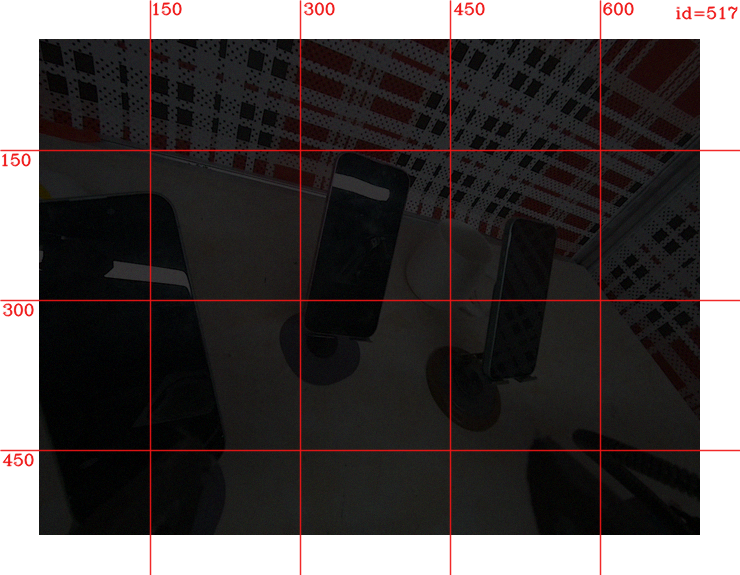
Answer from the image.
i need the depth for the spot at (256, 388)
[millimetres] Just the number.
309
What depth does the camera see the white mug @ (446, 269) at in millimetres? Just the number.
422
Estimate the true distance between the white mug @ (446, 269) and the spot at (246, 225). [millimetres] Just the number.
255
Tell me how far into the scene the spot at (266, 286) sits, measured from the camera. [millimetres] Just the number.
382
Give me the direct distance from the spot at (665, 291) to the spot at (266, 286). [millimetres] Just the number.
738
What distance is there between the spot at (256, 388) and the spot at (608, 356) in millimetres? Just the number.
551
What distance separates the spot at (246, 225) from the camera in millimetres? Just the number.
427
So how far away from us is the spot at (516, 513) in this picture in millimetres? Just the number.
336
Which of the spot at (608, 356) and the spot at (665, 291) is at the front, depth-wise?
spot at (608, 356)
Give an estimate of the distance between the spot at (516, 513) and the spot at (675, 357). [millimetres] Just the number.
528
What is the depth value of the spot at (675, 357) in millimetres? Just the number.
644
